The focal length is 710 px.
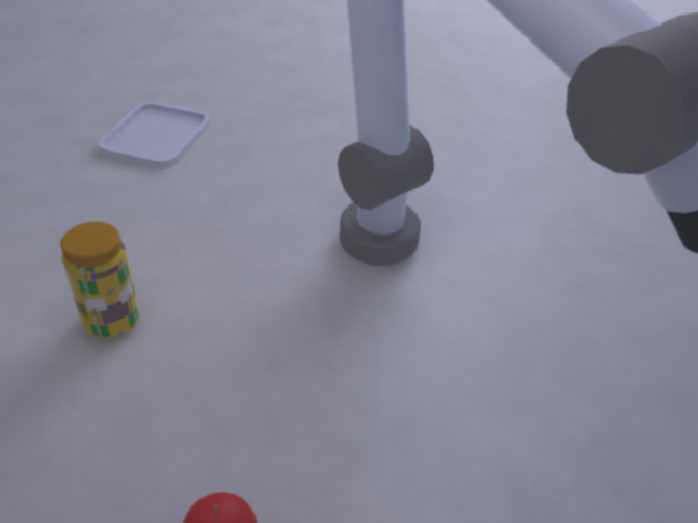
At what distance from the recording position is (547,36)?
45.9cm

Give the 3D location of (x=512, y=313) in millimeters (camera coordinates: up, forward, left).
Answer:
(-60, 812, -188)

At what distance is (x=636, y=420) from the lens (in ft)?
2.323

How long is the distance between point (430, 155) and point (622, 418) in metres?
0.349

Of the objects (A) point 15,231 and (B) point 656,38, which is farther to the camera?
(A) point 15,231

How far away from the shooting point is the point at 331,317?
0.796 metres

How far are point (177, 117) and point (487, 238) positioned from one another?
0.514m

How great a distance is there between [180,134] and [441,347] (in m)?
0.535

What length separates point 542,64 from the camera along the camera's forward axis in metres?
1.290

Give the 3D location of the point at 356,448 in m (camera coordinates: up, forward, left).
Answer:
(-0.177, 0.670, -0.007)

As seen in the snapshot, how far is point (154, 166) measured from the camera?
0.994 meters

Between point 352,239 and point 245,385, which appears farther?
point 352,239

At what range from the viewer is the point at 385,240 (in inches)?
33.31

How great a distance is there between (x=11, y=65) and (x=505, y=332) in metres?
0.937

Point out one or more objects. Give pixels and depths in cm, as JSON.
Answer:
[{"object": "jar", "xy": [100, 279], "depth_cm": 69.6}]

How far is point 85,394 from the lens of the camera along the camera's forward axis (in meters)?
0.703

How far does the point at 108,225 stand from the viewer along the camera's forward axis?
2.337 ft

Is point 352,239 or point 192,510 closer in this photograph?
point 192,510
